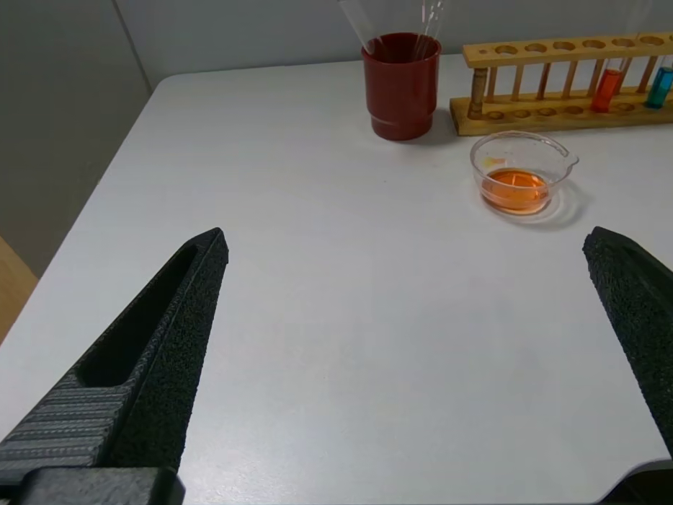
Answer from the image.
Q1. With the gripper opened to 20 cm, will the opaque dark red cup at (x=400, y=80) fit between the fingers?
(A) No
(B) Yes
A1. (B)

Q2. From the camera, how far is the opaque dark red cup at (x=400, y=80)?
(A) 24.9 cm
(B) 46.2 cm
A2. (B)

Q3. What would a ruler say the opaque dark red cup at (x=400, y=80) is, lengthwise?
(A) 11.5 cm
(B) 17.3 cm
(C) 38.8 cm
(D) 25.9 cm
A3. (A)

